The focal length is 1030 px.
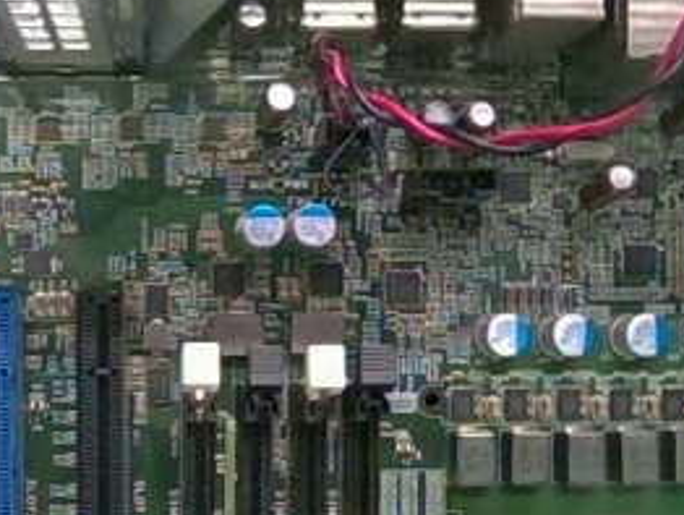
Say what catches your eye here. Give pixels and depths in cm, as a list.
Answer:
- motherboard (124,197): 19.6 cm

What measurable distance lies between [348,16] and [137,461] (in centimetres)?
9.0

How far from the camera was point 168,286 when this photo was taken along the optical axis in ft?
0.640

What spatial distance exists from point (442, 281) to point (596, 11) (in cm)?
5.4

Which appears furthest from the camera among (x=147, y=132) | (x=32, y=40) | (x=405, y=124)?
(x=147, y=132)

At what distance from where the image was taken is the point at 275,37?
0.201 m

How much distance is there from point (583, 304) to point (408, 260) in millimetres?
35

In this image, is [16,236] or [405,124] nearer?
[405,124]

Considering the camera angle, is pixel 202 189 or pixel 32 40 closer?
pixel 32 40

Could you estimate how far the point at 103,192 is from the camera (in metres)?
0.195

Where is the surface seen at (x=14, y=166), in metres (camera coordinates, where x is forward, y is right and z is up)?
(0.193, -0.063, 0.018)

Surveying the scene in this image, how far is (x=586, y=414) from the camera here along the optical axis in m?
0.206

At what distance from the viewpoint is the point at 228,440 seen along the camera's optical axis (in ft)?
0.627

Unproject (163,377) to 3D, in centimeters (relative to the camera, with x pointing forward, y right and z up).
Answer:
(19.3, -3.4, -2.3)

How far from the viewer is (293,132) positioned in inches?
7.97

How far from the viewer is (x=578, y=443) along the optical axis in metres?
0.202

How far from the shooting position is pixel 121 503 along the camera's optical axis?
18.7cm

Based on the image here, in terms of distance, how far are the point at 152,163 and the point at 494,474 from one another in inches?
3.47
